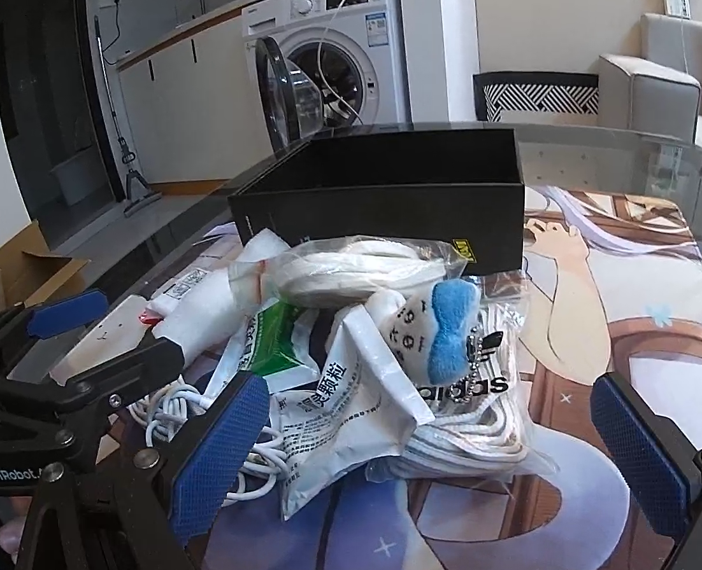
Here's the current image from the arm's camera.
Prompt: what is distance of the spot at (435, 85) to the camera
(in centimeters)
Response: ~107.8 centimeters.

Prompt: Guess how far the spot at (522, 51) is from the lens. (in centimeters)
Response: ~128.5 centimeters.

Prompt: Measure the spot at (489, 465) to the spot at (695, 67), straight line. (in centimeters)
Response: ~161.1 centimeters.

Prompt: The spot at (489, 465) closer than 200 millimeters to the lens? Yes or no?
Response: Yes.

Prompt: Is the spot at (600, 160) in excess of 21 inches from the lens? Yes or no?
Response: No.

